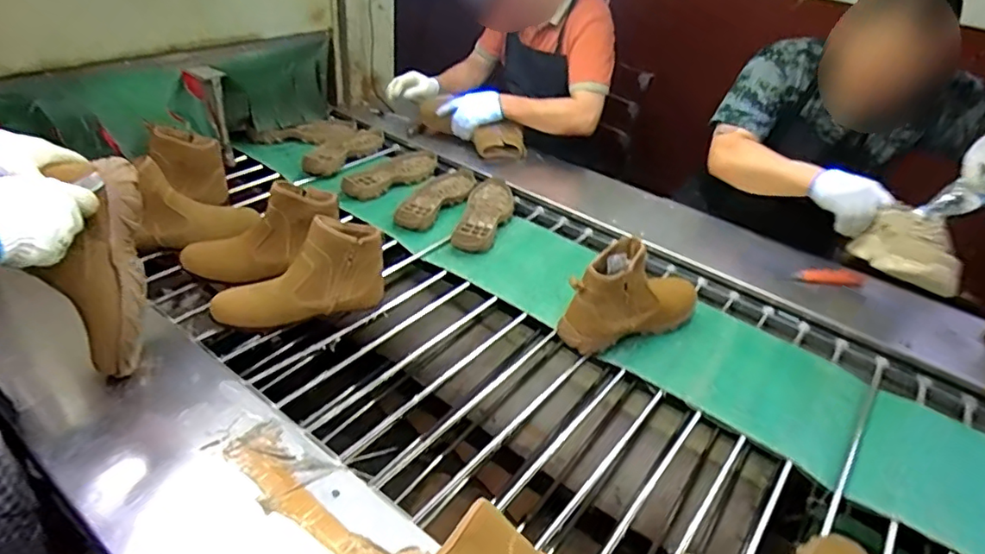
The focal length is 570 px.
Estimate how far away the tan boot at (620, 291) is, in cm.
102.1
